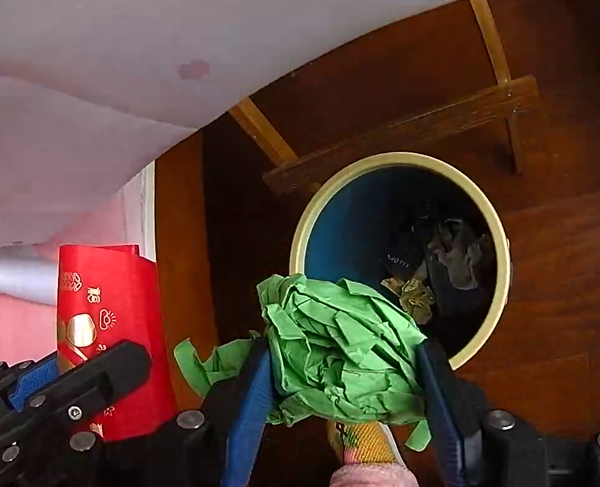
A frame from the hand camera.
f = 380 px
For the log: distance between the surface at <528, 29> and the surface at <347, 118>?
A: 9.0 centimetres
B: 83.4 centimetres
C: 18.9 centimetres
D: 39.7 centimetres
D
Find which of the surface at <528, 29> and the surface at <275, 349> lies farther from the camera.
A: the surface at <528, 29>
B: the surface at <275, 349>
A
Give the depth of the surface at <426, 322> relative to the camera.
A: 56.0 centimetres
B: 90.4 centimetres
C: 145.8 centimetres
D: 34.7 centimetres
A
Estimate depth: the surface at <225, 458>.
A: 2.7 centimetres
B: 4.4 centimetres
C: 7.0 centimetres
C
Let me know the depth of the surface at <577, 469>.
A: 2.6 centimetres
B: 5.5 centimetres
B
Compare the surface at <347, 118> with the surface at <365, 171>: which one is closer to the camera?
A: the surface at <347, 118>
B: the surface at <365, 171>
B
